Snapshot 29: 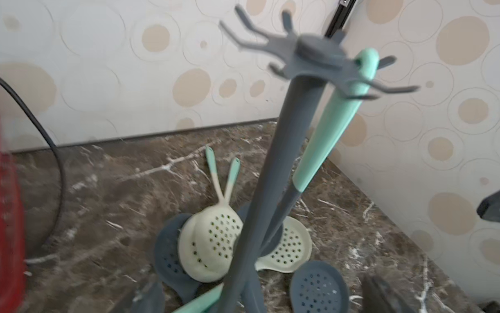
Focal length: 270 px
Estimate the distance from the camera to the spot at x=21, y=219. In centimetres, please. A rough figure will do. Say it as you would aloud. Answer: Forty-two centimetres.
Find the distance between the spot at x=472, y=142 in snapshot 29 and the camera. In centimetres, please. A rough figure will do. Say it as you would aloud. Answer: Sixty-four centimetres.
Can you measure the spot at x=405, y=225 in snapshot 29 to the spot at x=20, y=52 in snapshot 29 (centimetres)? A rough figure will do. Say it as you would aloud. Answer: Ninety-six centimetres.
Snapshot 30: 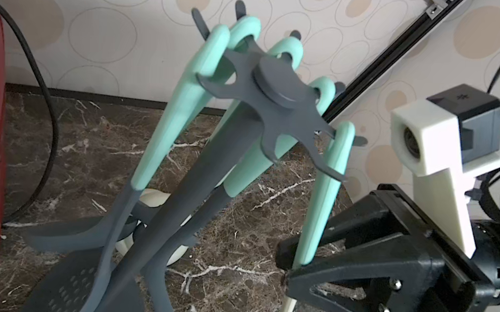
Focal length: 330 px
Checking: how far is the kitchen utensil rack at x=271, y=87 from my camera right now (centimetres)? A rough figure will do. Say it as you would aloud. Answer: Seventeen centimetres.
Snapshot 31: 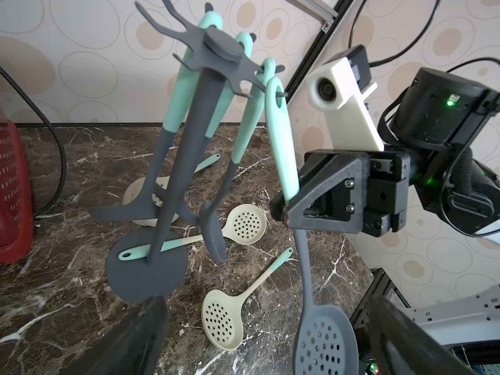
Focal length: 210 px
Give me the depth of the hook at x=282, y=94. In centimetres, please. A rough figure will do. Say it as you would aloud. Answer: Fourteen centimetres.
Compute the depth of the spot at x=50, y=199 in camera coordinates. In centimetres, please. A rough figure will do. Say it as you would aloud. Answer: Forty-two centimetres.
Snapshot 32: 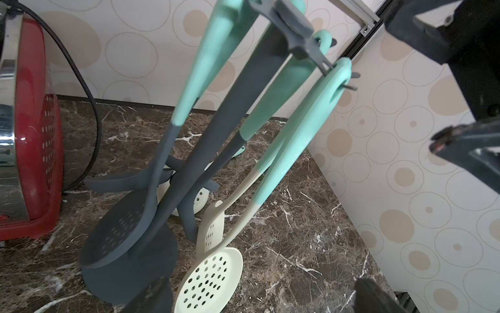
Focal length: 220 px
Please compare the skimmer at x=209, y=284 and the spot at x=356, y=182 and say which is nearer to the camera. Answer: The skimmer at x=209, y=284.
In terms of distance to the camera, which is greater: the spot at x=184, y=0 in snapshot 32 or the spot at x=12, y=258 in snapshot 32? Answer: The spot at x=184, y=0 in snapshot 32.
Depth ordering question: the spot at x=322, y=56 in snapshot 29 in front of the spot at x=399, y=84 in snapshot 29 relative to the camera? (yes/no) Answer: Yes.
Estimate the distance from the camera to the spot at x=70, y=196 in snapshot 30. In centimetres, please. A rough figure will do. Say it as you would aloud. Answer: Forty-eight centimetres.
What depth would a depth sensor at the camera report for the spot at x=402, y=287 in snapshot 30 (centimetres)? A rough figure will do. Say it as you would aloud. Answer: Nineteen centimetres.
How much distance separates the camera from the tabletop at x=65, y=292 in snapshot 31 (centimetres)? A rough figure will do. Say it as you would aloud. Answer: Thirty-five centimetres.
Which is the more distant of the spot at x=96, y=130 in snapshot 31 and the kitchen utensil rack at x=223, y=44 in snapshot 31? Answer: The spot at x=96, y=130 in snapshot 31.
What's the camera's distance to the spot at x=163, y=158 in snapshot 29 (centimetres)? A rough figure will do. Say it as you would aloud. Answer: Sixty-two centimetres.
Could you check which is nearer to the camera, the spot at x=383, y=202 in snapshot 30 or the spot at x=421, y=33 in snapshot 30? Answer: The spot at x=383, y=202 in snapshot 30.
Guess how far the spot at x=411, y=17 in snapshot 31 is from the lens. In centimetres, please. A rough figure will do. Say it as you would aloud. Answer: Fifty-five centimetres.
